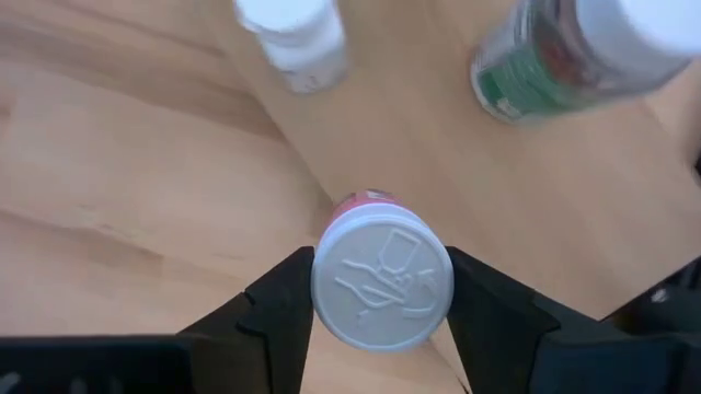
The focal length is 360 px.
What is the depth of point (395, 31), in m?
0.219
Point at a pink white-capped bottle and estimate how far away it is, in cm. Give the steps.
Location: (380, 278)
Edges: (321, 237), (442, 322)
Size in pixels = √((442 - 321)² + (322 - 237)²) = 148 px
Actual size ≈ 3.9 cm
Depth = focal length · actual size / size in pixels = 360 · 3.9 / 148 = 9.5 cm
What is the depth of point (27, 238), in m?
0.278
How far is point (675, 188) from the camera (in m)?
0.226
